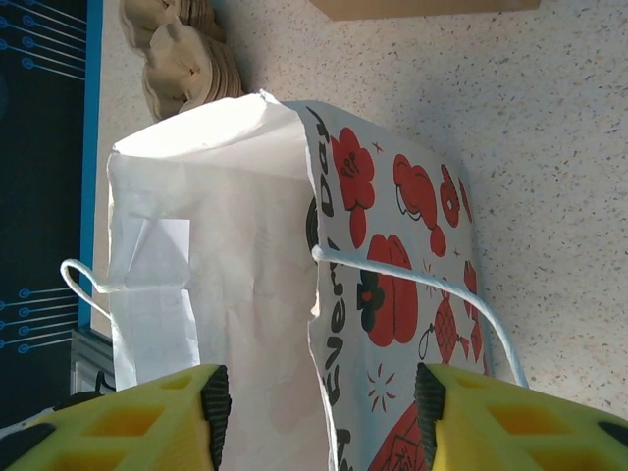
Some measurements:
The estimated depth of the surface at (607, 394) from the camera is 29 cm.
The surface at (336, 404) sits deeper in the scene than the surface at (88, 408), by 7 cm.
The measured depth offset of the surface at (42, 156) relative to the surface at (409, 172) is 50 cm.
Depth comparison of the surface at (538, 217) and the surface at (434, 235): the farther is the surface at (538, 217).
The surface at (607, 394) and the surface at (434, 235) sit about 19 cm from each other.
